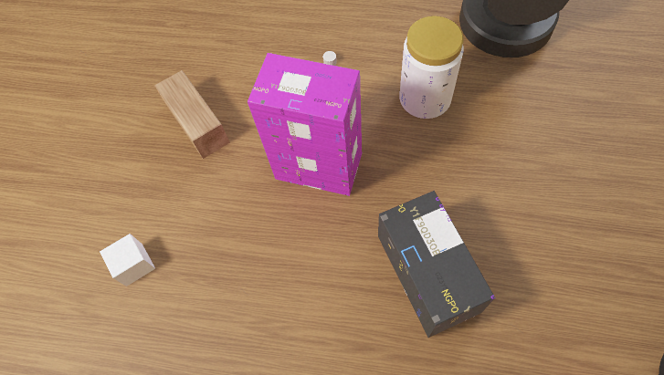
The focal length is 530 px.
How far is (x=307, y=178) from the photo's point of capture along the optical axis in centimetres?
65.7

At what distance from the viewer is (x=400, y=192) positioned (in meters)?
0.67

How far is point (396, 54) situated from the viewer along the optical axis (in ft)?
2.50

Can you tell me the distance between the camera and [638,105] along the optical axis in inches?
27.60

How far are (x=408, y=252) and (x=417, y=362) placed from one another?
12.7 cm

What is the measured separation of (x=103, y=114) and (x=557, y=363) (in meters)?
0.66

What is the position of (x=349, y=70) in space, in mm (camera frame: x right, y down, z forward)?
(18, -119, 537)

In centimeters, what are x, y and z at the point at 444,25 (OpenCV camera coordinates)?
(13.3, -19.2, 61.8)

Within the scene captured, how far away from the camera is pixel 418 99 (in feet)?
2.21

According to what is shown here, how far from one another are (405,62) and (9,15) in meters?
0.63

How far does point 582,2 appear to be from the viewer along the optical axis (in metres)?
0.78

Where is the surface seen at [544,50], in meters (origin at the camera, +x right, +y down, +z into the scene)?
(0.306, -0.197, 0.749)

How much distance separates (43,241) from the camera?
0.67 meters

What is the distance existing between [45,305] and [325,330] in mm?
333

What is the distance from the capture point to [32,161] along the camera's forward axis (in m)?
0.72

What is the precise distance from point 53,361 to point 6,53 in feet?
1.56

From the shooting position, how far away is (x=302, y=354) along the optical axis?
1.941ft

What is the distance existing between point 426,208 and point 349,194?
122 millimetres
